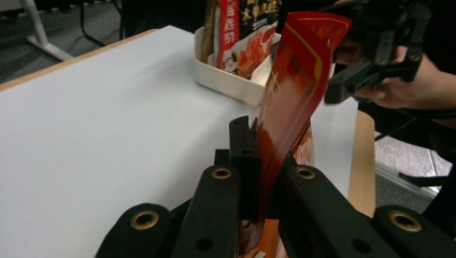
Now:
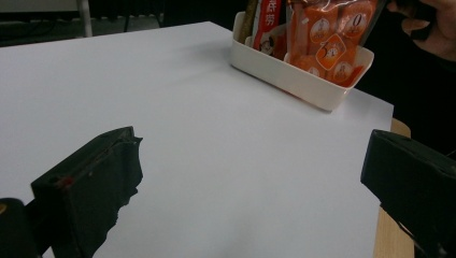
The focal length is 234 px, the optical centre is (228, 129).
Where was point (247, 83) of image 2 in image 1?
[216, 102]
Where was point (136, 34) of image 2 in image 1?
[93, 61]
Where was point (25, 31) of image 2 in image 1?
out of view
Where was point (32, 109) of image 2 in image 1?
out of view
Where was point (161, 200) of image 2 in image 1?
out of view
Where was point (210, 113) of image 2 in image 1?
[181, 150]
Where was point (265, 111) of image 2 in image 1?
hidden
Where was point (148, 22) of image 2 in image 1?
[106, 8]
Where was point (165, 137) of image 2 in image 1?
[139, 191]
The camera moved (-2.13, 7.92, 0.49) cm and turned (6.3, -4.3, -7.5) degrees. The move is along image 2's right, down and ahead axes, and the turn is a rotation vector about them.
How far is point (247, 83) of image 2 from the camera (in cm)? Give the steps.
In image 1: (216, 102)
Lens distortion: small
Corrected for the turn = (216, 102) rotated by (-6.3, 4.3, 7.5) degrees = (235, 128)
Disparity in y = 128 - 83 = 45 px
Pixels from centre = 128 - 129 = -1 px
Depth = (focal length · move down - pixels from centre · move ahead) / disparity = (234 · 7.92 - (-1) · 0.49) / 45 = (1853.28 - (-0.49)) / 45 = 1853.77 / 45 = 41.2 cm
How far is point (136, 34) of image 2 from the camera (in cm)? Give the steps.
In image 1: (93, 61)
Lens distortion: small
Corrected for the turn = (93, 61) rotated by (-6.3, 4.3, 7.5) degrees = (126, 75)
Disparity in y = 75 - 34 = 41 px
Pixels from centre = 75 - 129 = -54 px
Depth = (focal length · move down - pixels from centre · move ahead) / disparity = (234 · 7.92 - (-54) · 0.49) / 41 = (1853.28 - (-26.46)) / 41 = 1879.74 / 41 = 45.8 cm
